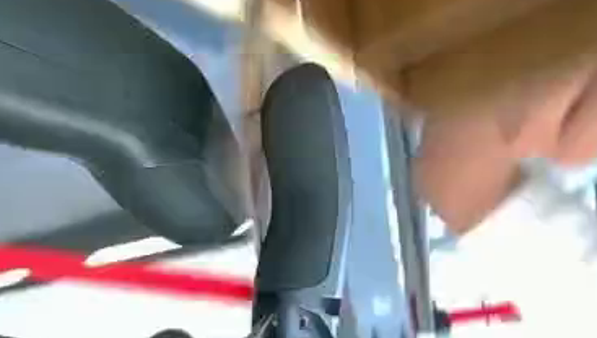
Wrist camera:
Question: How far apart, point to point, are the spot at pixel (516,60) and the spot at pixel (503,77) in cm?
Answer: 0.6 cm

Question: the spot at pixel (503,77) further than 10 cm from cam
[A] No
[B] Yes
Answer: [B]

Question: Find the distance between the spot at pixel (444,31) and the camera.
[A] 33.2 cm
[B] 22.9 cm
Answer: [B]

Question: Please estimate how far the spot at pixel (444,31) lies from the spot at pixel (565,2).
[A] 0.4 cm
[B] 1.7 cm
[C] 3.6 cm
[D] 0.8 cm
Answer: [C]

Question: Where along the depth axis is the spot at pixel (498,41), counting from the camera?
[A] 22.9 cm
[B] 60.2 cm
[C] 14.1 cm
[D] 37.1 cm
Answer: [A]

Question: Tell me how far into the scene the spot at pixel (565,2) sits, measured from the camera.
[A] 21.9 cm
[B] 12.3 cm
Answer: [A]

Question: How far is the spot at pixel (516,60) from where the picture was taken?
[A] 39.0 cm
[B] 22.4 cm
Answer: [B]

